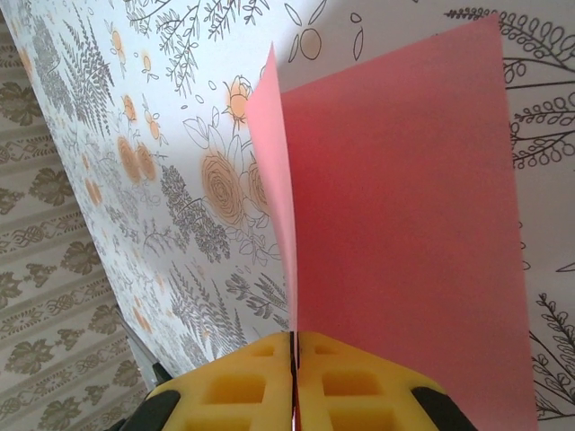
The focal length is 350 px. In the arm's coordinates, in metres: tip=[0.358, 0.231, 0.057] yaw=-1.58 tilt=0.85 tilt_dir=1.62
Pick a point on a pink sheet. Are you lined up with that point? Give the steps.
Pink sheet: at (410, 274)
Spot straight below the gripper: (391, 278)
Offset right in the picture ≈ 0.006 m
Offset up in the picture ≈ 0.005 m
Picture right, in the arm's axes = (cos(yaw), sin(yaw)) = (cos(-1.58), sin(-1.58)) = (-0.009, -1.000)
Picture up, in the arm's axes = (-sin(yaw), cos(yaw)) = (1.000, -0.009)
Move = offset right * picture right + offset up * picture up = 0.006 * (-0.009, -1.000) + 0.005 * (1.000, -0.009) = (0.005, -0.006) m
New position = tip + move = (0.358, 0.231) + (0.005, -0.006) = (0.363, 0.225) m
Length of the move = sqrt(0.005^2 + (-0.006)^2) = 0.008 m
Lined up (within 0.02 m)? 0.008 < 0.02, so yes
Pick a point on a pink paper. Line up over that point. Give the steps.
Pink paper: at (264, 103)
Spot straight below the gripper: (391, 278)
Offset right in the picture ≈ -0.054 m
Offset up in the picture ≈ 0.053 m
Picture right, in the arm's axes = (cos(yaw), sin(yaw)) = (cos(-1.58), sin(-1.58)) = (-0.009, -1.000)
Picture up, in the arm's axes = (-sin(yaw), cos(yaw)) = (1.000, -0.009)
Move = offset right * picture right + offset up * picture up = -0.054 * (-0.009, -1.000) + 0.053 * (1.000, -0.009) = (0.053, 0.054) m
New position = tip + move = (0.358, 0.231) + (0.053, 0.054) = (0.411, 0.285) m
Length of the move = sqrt(0.053^2 + 0.054^2) = 0.076 m
Already lined up (within 0.02 m)? 0.076 >= 0.02, so no
